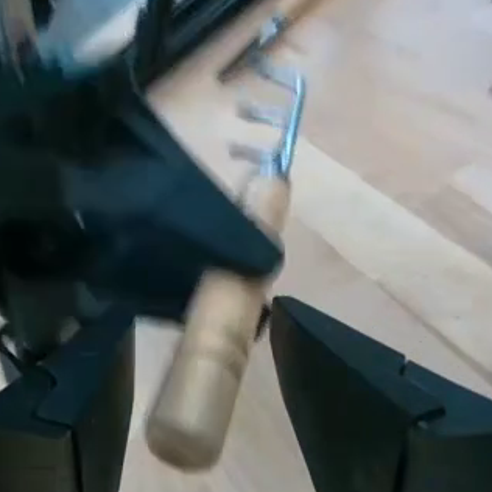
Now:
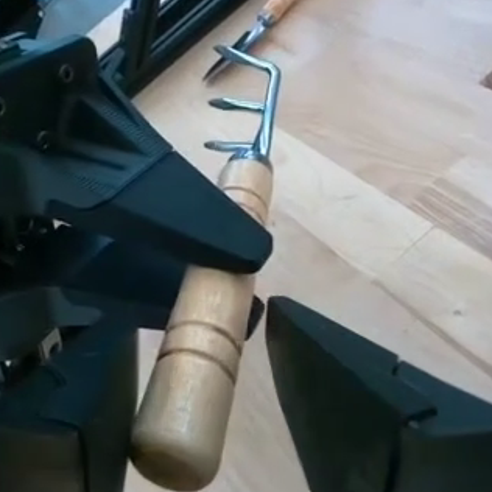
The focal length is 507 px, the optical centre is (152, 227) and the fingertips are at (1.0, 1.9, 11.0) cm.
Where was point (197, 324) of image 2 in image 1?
[210, 323]
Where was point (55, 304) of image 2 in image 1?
[80, 297]
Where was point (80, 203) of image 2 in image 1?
[111, 209]
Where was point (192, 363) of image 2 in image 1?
[204, 358]
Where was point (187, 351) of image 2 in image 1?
[201, 347]
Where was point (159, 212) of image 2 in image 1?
[182, 216]
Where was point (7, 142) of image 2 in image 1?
[48, 155]
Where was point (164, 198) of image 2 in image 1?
[187, 209]
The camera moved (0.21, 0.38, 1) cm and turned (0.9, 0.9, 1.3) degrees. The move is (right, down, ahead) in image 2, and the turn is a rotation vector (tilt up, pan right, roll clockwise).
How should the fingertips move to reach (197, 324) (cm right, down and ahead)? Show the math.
Same point in image 1: (210, 323)
Lens distortion: small
Without the rotation = (210, 323) rotated by (-0.9, -0.9, -1.3) degrees = (204, 330)
Disparity in x = 204 − 197 = 7 px, too small to triangulate
Depth by eye ≈ 9.6 cm
Right of the camera = (x − centre x) × depth / focal length = (197 − 152) × 9.6 / 507 = 0.9 cm
Down from the camera = (y − centre y) × depth / focal length = (324 − 227) × 9.6 / 507 = 1.8 cm
Offset = (right, down, depth) − fingertips = (0.9, 1.8, 9.6) − (1.0, 1.9, 11.0) = (-0.1, -0.1, -1.4) cm
Between the fingers? yes
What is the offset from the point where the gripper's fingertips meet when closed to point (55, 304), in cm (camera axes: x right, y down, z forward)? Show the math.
Same point in image 1: (80, 297)
Lens distortion: small, but the parallax is too slight for a reliable depth
Depth by eye ≈ 14.1 cm
Right of the camera = (x − centre x) × depth / focal length = (55 − 152) × 14.1 / 507 = -2.7 cm
Down from the camera = (y − centre y) × depth / focal length = (304 − 227) × 14.1 / 507 = 2.1 cm
Offset = (right, down, depth) − fingertips = (-2.7, 2.1, 14.1) − (1.0, 1.9, 11.0) = (-3.7, 0.2, 3.1) cm
Between the fingers? no
